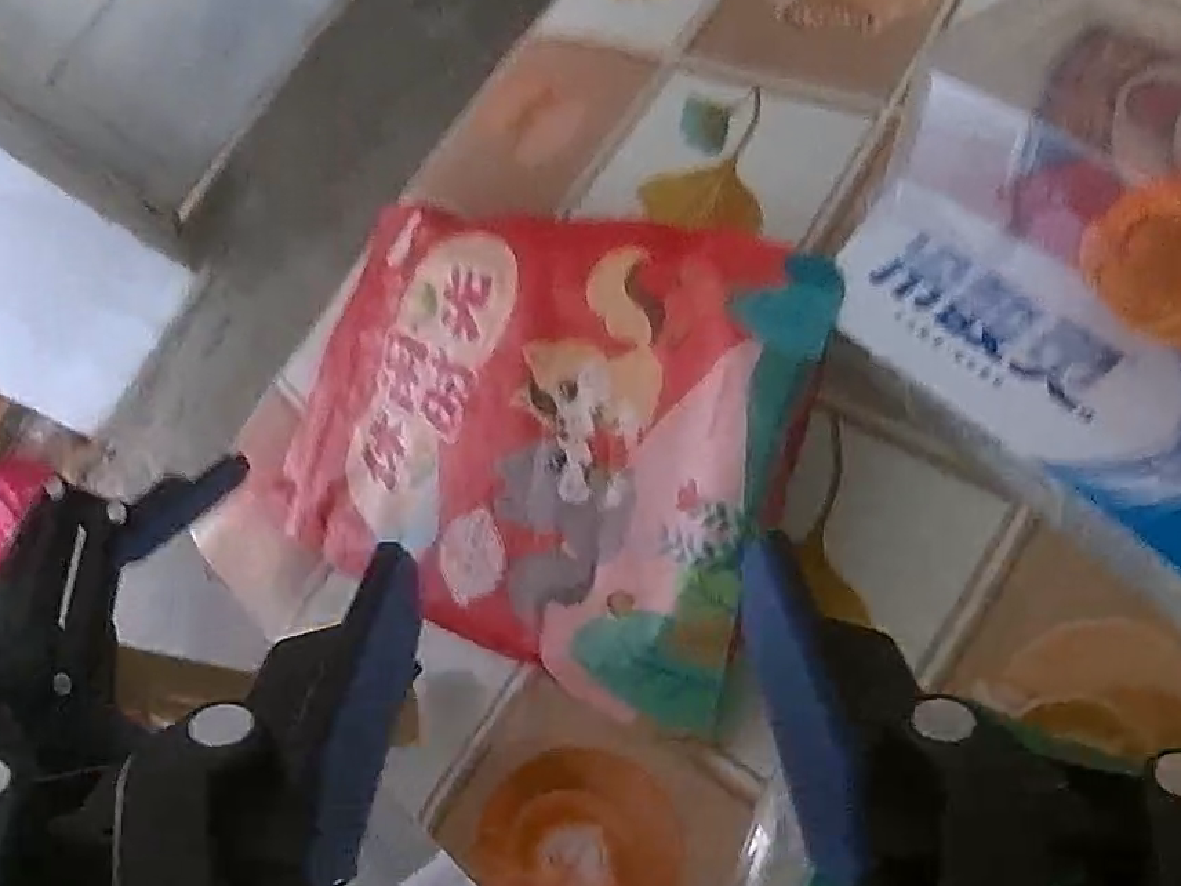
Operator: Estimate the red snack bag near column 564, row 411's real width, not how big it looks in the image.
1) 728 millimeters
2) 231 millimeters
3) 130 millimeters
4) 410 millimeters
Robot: 3) 130 millimeters
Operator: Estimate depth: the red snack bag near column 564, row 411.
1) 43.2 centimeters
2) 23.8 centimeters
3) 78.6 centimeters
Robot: 2) 23.8 centimeters
